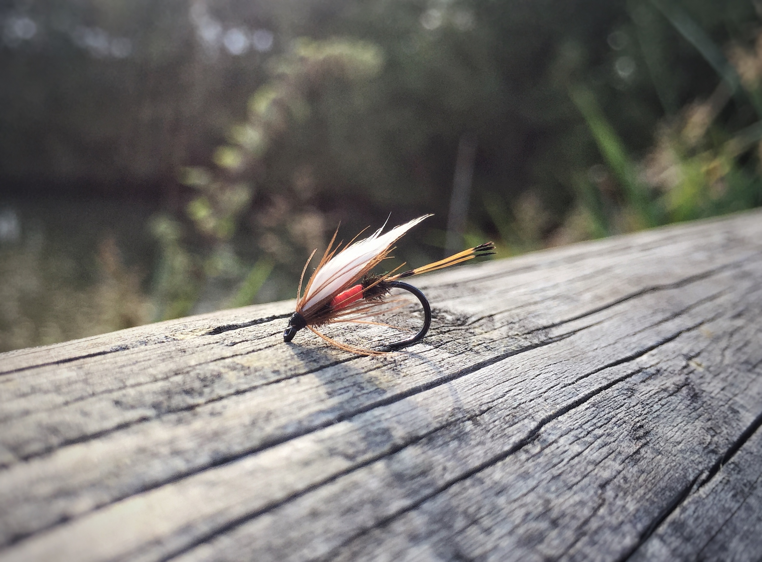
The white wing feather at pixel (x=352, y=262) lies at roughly 6.8cm from the camera.
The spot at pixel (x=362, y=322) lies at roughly 7.2cm from the camera.
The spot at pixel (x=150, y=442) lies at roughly 4.9cm from the camera.
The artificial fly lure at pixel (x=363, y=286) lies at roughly 7.0cm from the camera.
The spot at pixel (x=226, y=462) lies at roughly 4.9cm from the camera.
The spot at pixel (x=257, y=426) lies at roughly 5.3cm from the camera.
